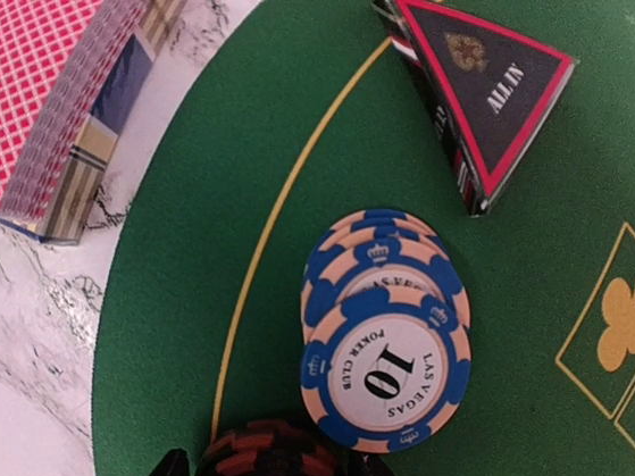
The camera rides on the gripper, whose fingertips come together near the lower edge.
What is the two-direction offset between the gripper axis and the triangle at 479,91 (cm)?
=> 5.5 cm to the right, 9.2 cm up
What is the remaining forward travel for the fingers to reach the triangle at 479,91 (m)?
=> approximately 0.035 m
